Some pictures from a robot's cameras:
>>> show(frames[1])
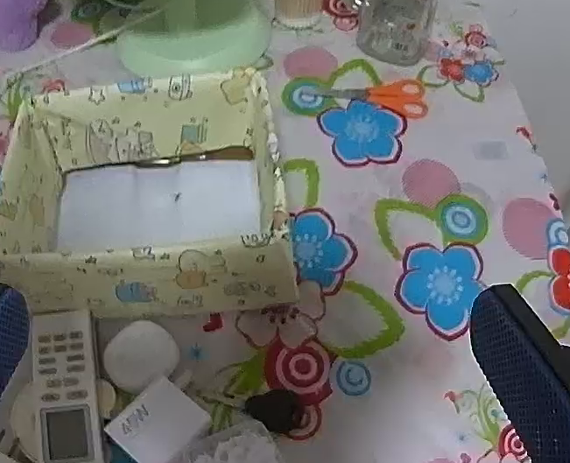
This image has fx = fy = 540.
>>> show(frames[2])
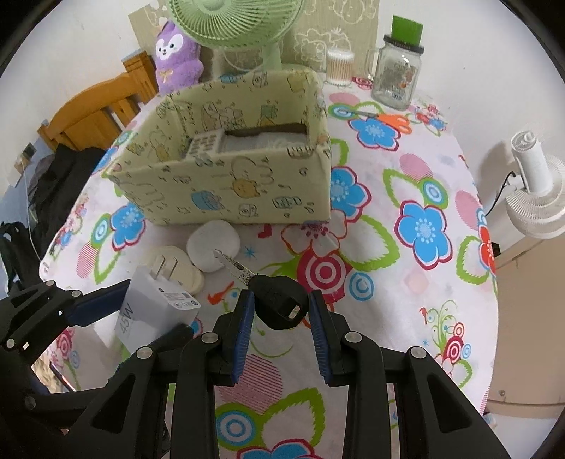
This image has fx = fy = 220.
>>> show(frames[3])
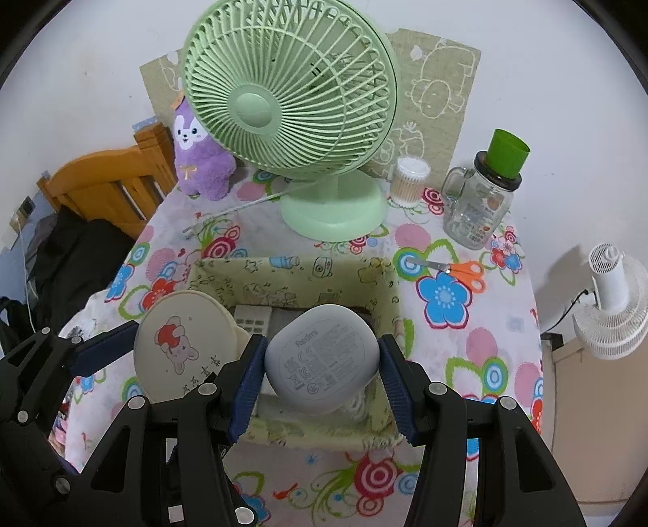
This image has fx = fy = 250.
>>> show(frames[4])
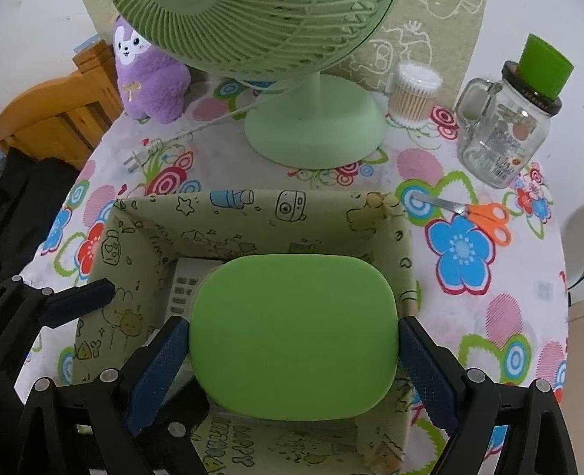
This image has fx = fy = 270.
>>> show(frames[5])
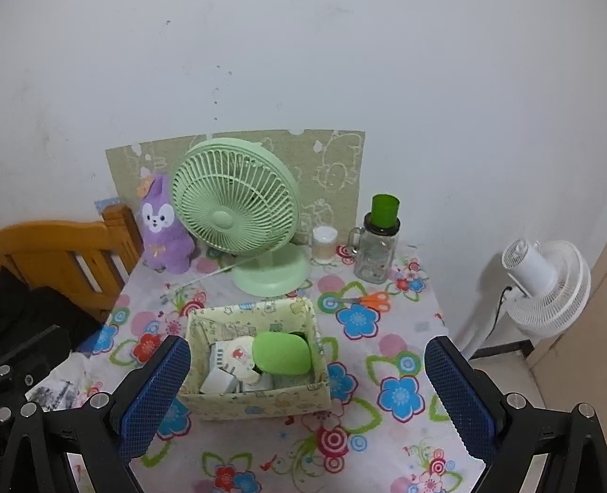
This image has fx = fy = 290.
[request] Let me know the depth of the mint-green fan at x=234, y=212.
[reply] About 16.2 inches from the camera.
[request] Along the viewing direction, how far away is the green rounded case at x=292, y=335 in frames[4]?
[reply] Depth: 4.1 inches.
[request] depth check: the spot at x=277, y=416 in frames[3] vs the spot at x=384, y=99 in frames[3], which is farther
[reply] The spot at x=277, y=416 in frames[3] is further.
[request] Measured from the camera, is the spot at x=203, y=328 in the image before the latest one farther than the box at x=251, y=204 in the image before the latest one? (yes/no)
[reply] no
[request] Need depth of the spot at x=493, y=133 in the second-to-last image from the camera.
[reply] Roughly 8.0 inches.
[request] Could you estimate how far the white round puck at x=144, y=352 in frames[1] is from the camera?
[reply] It's 14.3 inches away.
